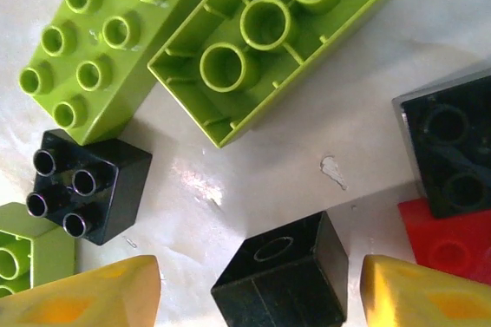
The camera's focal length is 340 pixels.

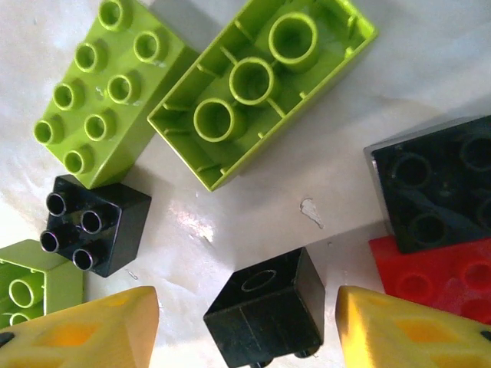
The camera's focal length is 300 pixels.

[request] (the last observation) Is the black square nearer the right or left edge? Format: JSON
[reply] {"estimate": "right"}
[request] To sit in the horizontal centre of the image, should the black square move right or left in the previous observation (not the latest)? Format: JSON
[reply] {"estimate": "left"}
